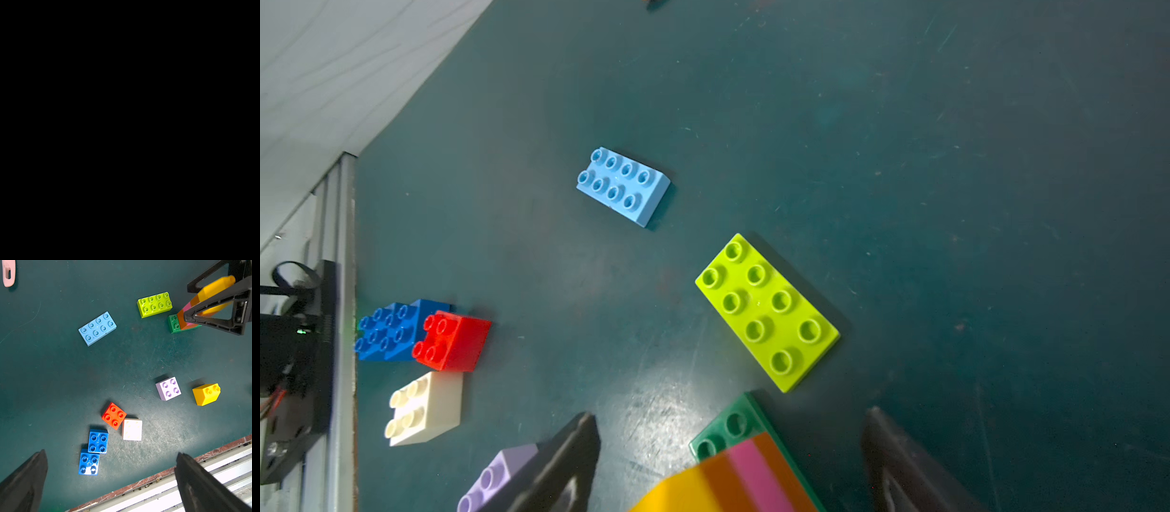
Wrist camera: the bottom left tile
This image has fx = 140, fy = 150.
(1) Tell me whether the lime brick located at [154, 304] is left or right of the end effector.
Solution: Right, I think.
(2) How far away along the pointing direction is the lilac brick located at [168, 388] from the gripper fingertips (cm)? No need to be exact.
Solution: About 16 centimeters.
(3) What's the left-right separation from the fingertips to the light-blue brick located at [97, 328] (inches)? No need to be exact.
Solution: For the light-blue brick located at [97, 328]: 1 inch left.
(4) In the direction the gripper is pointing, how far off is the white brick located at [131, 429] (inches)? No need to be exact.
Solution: About 5 inches, forward only.
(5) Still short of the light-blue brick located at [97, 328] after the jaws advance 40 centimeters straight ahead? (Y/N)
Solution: N
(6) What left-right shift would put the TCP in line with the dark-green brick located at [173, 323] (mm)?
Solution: Around 118 millimeters right.
